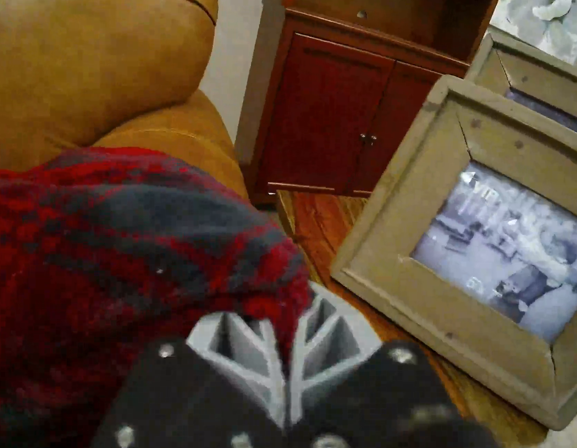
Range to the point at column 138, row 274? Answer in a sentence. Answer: The point at column 138, row 274 is at a depth of 0.097 meters.
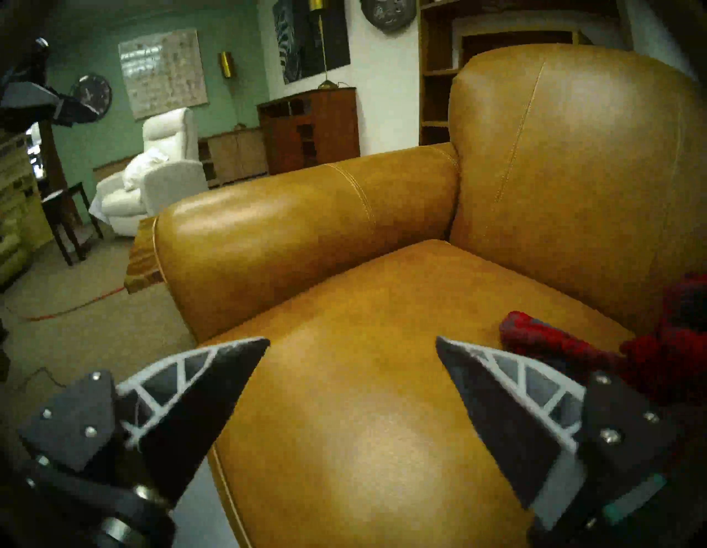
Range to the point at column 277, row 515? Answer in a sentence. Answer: The point at column 277, row 515 is at a depth of 0.198 meters.
